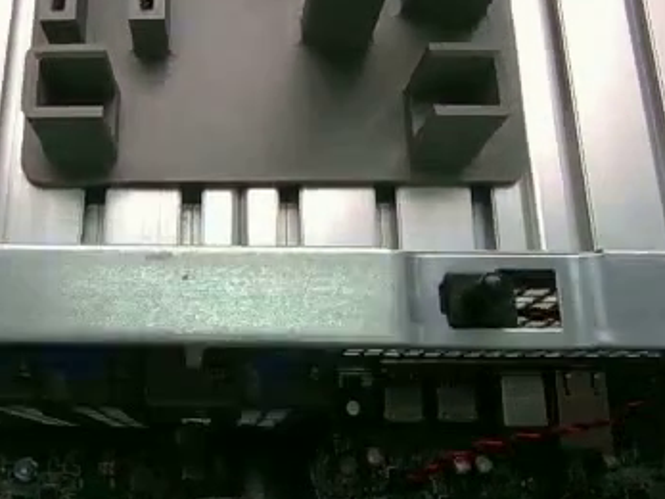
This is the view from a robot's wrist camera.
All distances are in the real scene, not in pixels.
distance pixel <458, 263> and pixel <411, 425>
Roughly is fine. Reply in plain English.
In the real scene, pixel <458, 263> and pixel <411, 425> are separated by 15 centimeters, point to point.
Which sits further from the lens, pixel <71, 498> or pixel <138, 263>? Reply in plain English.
Ranking pixel <138, 263> and pixel <71, 498> by depth, the farther comes out as pixel <71, 498>.
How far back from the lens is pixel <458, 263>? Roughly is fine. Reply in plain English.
From where the picture was taken, pixel <458, 263> is about 13 centimeters away.
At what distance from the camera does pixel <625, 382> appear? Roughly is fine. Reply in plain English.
The distance between the camera and pixel <625, 382> comes out to 28 centimeters.
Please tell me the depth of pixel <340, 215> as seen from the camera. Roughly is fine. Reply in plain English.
Looking through the camera, pixel <340, 215> is about 31 centimeters away.
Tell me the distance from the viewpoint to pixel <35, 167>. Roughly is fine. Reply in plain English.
The z-distance from the camera to pixel <35, 167> is 30 centimeters.
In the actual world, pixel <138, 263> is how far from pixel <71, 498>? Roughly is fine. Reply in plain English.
The distance separating pixel <138, 263> and pixel <71, 498> is roughly 16 centimeters.
